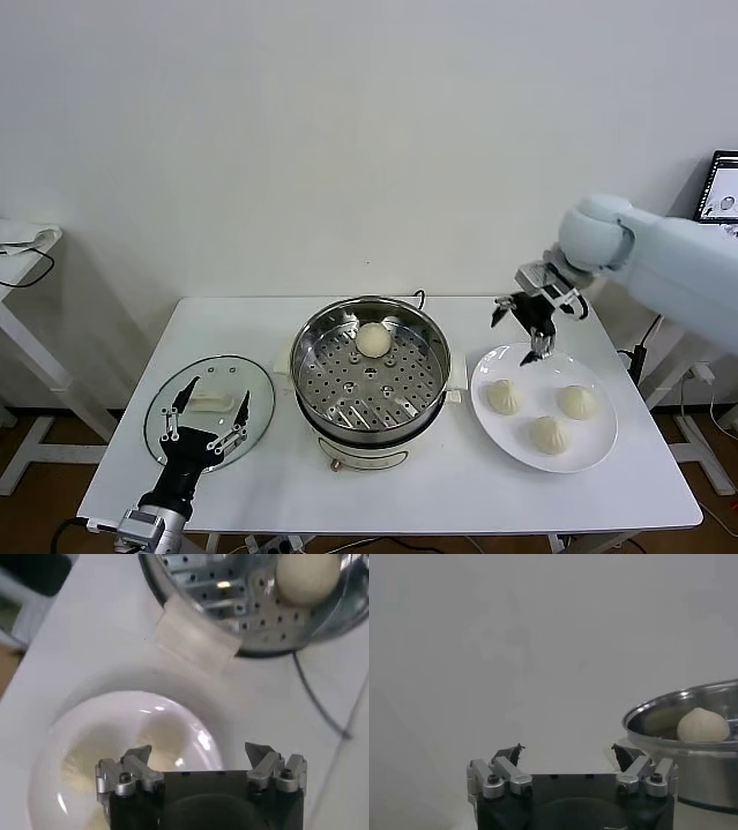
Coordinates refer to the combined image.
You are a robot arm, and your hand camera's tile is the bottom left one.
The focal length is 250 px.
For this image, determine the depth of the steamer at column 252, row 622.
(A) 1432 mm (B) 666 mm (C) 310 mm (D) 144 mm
C
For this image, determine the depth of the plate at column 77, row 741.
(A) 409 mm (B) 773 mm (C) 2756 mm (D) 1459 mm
A
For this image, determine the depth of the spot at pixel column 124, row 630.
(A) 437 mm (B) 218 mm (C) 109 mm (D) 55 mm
A
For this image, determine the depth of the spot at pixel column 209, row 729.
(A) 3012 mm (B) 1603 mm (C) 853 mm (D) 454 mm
D
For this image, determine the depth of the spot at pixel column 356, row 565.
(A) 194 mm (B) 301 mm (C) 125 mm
B
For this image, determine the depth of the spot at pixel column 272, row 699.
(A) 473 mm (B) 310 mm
A
